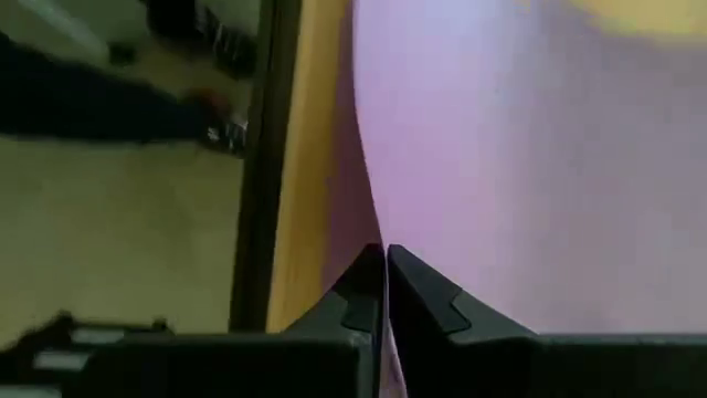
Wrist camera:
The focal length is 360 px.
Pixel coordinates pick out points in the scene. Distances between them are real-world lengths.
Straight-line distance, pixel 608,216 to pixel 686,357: 20 centimeters.
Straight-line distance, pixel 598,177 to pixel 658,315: 9 centimeters.
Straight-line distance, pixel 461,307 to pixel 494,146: 14 centimeters.
